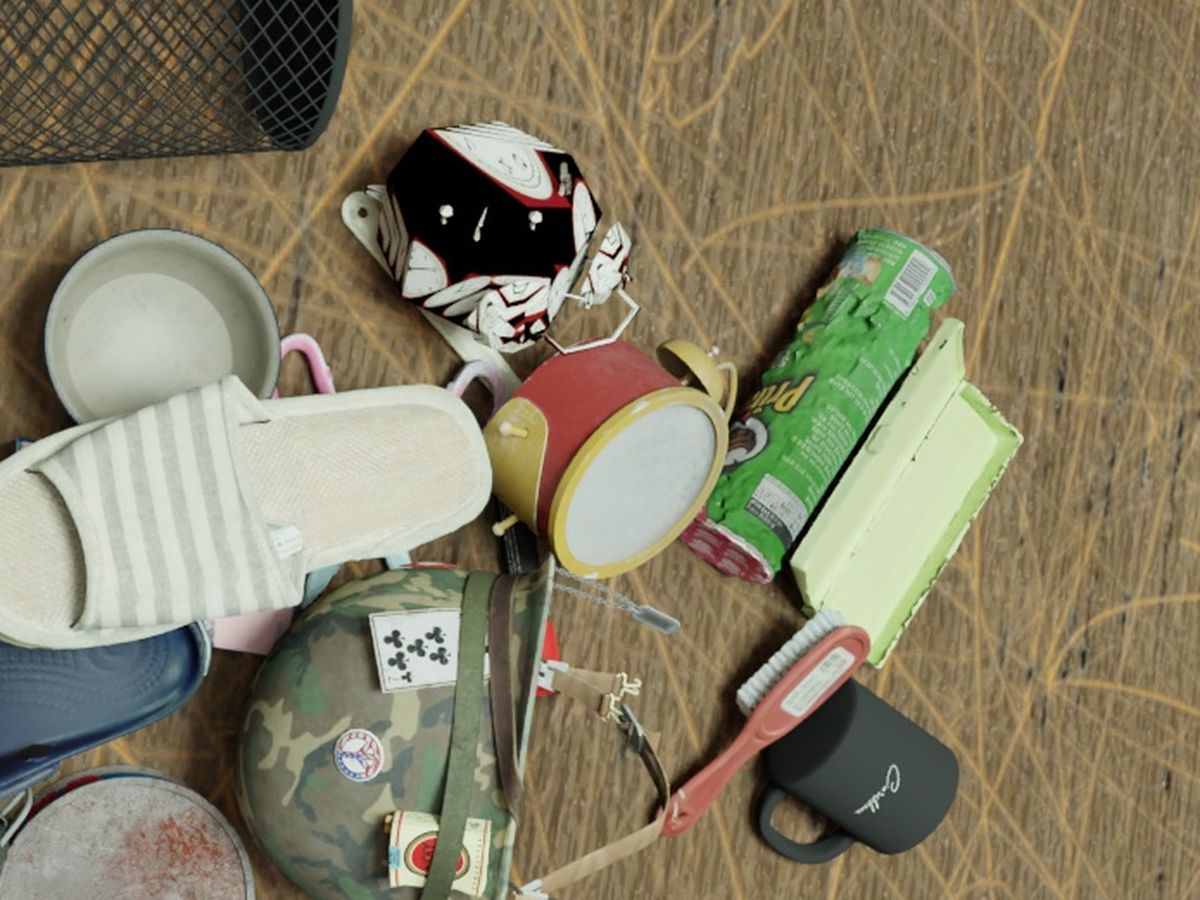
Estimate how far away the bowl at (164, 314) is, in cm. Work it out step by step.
Edges: (44, 328), (279, 328)
True span across the line of sight ≈ 11.9 cm
Span in the image = 279 - 44 = 235 px
Focal length ≈ 1580 px
Distance from the camera = focal length * true span / span in the image = 1580 * 11.9 / 235 = 80.0 cm
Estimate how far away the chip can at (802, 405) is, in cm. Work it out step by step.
Edges: (917, 243), (710, 565)
True span across the line of sight ≈ 22.8 cm
Span in the image = sqrt((917 - 710)^2 + (565 - 243)^2) = 383 px
Distance from the camera = focal length * true span / span in the image = 1580 * 22.8 / 383 = 94.1 cm
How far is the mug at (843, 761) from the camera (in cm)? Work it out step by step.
Edges: (763, 773), (960, 773)
True span across the line of sight ≈ 12.0 cm
Span in the image = 960 - 763 = 197 px
Distance from the camera = focal length * true span / span in the image = 1580 * 12.0 / 197 = 96.2 cm
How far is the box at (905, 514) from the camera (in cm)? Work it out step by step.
Edges: (964, 326), (797, 591)
True span across the line of sight ≈ 19.4 cm
Span in the image = sqrt((964 - 797)^2 + (591 - 326)^2) = 313 px
Distance from the camera = focal length * true span / span in the image = 1580 * 19.4 / 313 = 97.9 cm
